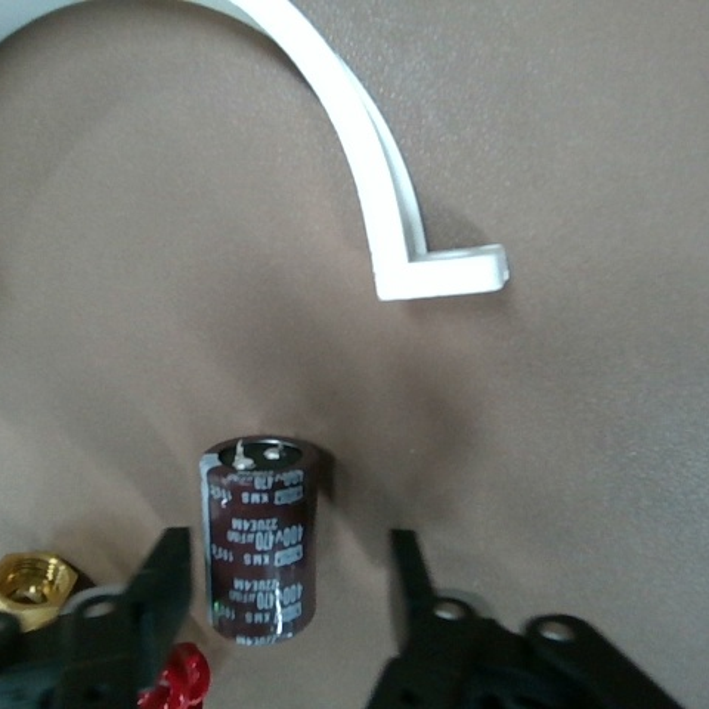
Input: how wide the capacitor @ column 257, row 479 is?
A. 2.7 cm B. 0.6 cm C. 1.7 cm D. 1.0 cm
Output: A.
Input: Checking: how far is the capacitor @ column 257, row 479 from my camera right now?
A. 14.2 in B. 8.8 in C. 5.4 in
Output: C.
